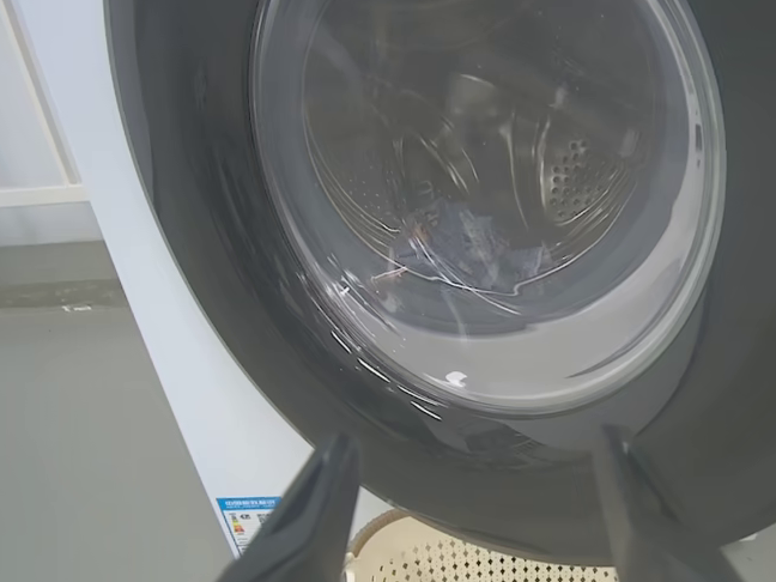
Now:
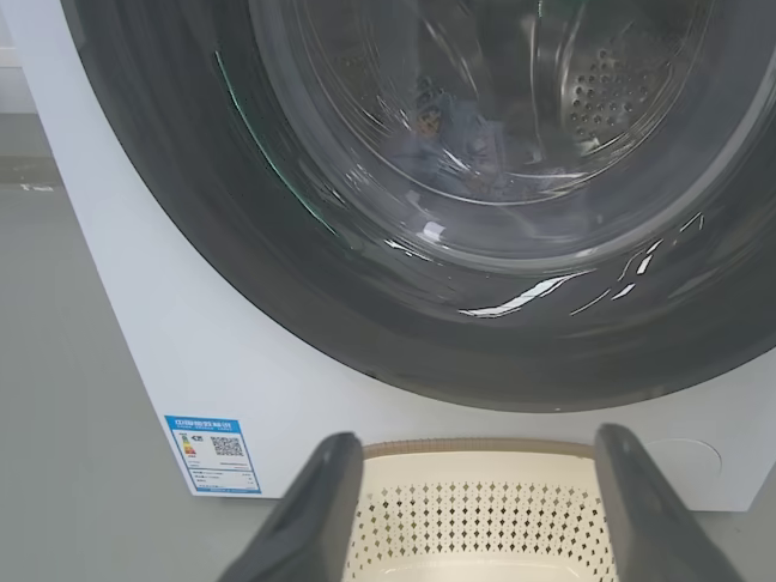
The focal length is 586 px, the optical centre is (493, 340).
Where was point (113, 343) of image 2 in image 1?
[156, 441]
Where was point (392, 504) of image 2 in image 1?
[423, 561]
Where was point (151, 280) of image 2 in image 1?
[201, 376]
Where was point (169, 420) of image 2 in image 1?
[220, 503]
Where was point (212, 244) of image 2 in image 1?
[254, 340]
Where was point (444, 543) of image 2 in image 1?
out of view
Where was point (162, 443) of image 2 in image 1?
[208, 528]
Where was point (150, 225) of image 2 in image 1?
[199, 330]
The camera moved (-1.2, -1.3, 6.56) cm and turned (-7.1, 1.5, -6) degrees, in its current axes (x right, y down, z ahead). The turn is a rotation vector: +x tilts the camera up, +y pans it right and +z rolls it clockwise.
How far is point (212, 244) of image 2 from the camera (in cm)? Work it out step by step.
Match in image 1: (254, 340)
Lens distortion: small
Without the rotation = (254, 340) rotated by (7.1, -1.5, 6) degrees = (238, 240)
Disparity in x = 238 - 212 = 26 px
Pixels from centre = 238 - 493 = -255 px
Depth = (focal length · move right - pixels from centre · move ahead) / disparity = (586 · (-1.2) - (-255) · 6.56) / 26 = (-703.2 - (-1672.8)) / 26 = 969.6 / 26 = 37.3 cm
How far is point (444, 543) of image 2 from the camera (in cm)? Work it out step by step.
Match in image 1: out of view, so can't triangulate
Estimated depth ≈ 54.1 cm
